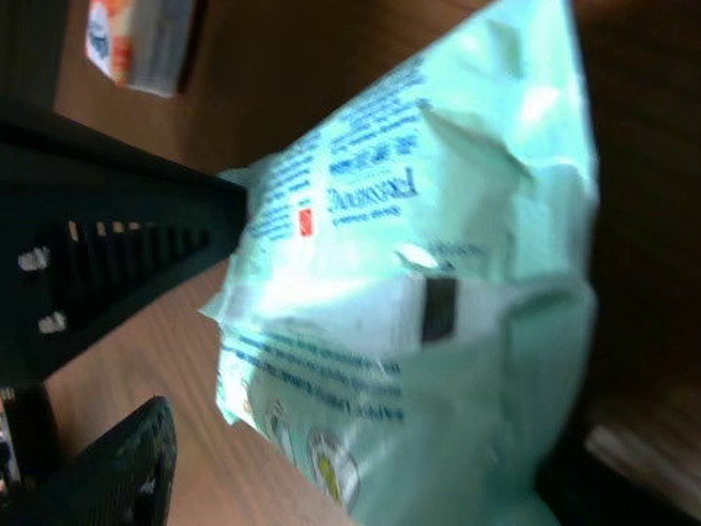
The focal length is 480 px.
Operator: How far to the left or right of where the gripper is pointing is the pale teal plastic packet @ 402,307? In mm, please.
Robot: 15 mm to the right
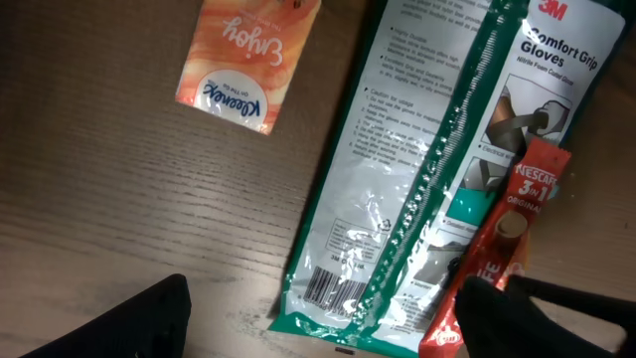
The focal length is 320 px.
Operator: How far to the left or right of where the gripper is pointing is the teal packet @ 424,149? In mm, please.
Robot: 61 mm to the right
